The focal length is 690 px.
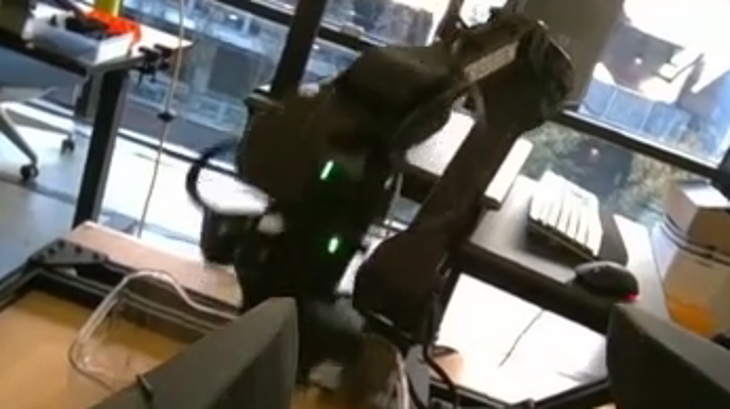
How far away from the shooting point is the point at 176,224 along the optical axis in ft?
9.003

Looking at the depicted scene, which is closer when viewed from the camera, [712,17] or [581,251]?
[581,251]

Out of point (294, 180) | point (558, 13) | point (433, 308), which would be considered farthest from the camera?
point (558, 13)

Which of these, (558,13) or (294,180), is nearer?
(294,180)

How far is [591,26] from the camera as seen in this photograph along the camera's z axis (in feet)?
3.908

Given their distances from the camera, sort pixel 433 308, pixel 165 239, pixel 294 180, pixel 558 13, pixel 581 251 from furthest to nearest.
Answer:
pixel 165 239
pixel 581 251
pixel 558 13
pixel 433 308
pixel 294 180

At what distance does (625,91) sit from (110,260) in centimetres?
315.3

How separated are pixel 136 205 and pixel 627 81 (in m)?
2.412

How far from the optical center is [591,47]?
1.256m

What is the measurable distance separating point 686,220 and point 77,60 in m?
2.714

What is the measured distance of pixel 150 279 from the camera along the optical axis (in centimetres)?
77.1

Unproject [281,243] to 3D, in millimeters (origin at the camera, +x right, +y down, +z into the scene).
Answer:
(-57, 27, 471)

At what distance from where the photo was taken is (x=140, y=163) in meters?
3.157

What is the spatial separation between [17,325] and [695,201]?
10.344 ft

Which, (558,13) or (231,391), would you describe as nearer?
(231,391)

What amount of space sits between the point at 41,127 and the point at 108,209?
3.008 feet

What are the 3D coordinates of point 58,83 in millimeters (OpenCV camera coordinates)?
(-1282, -507, 2902)

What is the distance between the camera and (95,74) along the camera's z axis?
2.022 m

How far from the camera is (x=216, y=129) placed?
3522mm

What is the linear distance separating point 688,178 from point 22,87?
315.3cm

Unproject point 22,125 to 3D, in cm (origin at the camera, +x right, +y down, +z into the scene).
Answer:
(-158.7, -36.6, 321.8)

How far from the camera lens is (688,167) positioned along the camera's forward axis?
3.441 m

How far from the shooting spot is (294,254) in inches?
18.64
